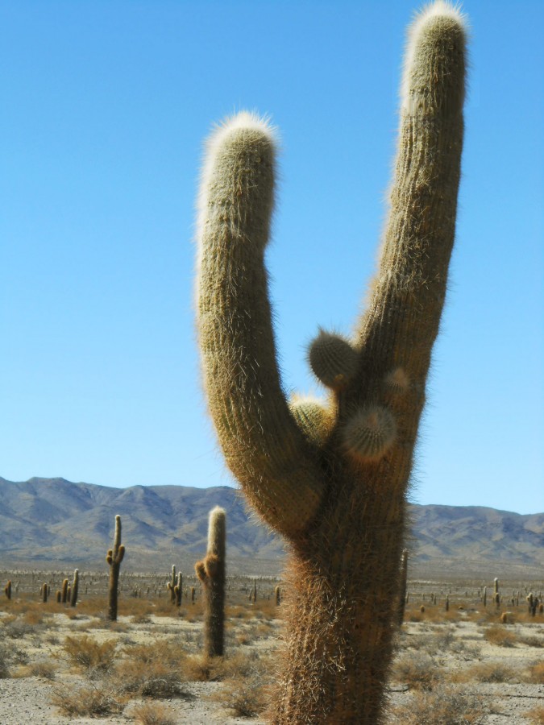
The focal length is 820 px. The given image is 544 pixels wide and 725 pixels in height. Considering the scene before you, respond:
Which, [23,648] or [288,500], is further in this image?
[23,648]

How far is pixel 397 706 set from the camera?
13.0 m

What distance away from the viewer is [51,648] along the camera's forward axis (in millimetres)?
21781

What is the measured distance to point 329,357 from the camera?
5480mm

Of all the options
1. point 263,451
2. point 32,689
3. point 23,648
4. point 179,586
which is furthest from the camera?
point 179,586

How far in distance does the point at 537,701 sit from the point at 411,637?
1247cm

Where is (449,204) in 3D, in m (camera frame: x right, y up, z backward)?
(1.26, 1.13, -5.83)

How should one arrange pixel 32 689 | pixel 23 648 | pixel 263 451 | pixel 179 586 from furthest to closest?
pixel 179 586, pixel 23 648, pixel 32 689, pixel 263 451

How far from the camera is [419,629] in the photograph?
3173 cm

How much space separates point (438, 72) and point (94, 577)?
78.3m

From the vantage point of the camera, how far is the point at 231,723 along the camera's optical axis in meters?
12.0

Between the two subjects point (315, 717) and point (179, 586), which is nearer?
point (315, 717)

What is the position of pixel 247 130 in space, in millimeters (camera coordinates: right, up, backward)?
(-177, 1640, -5801)

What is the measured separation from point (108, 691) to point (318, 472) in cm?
993

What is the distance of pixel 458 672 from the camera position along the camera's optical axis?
17.9 meters

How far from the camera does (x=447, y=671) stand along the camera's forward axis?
1878 cm

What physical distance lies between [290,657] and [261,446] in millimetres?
1409

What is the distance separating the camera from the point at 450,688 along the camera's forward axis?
1393cm

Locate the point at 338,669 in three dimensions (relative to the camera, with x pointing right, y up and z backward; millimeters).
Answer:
(415, -1929, -5141)

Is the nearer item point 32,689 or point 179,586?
point 32,689

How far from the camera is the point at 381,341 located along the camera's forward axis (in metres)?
5.60

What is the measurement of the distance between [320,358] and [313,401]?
563 mm

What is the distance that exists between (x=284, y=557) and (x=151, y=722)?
6.76 m
